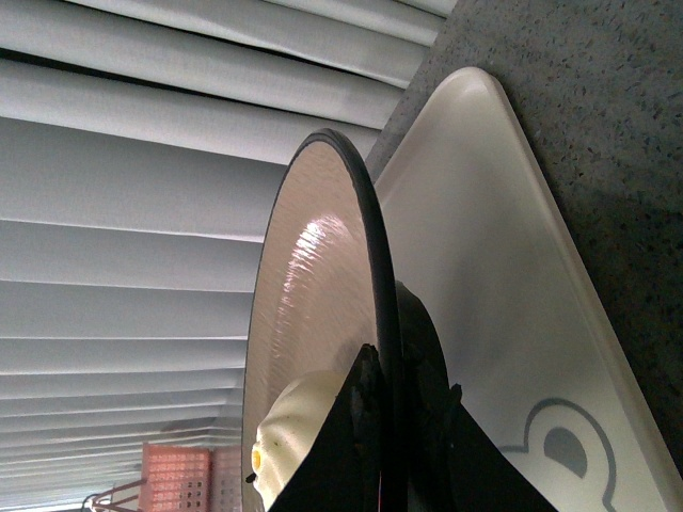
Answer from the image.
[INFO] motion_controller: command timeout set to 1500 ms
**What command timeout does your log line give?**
1500 ms

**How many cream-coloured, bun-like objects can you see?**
I can see one cream-coloured, bun-like object.

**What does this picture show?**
It shows black gripper jaws at a dark-rimmed tan plate, with a cream bun-like item by it and a white tray alongside.

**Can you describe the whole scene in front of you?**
A tan plate with a dark rim is tipped up in view by my black gripper jaws, with a cream bun-like object against it. A white tray with a cartoon eye outline lies on a speckled grey surface to the right. White slats fill the left side, and a reddish perforated object is visible in the lower left corner.

**Calculate the distance from the plate at (308, 276) to the tray at (480, 246). Tell me briefly.**
81 mm

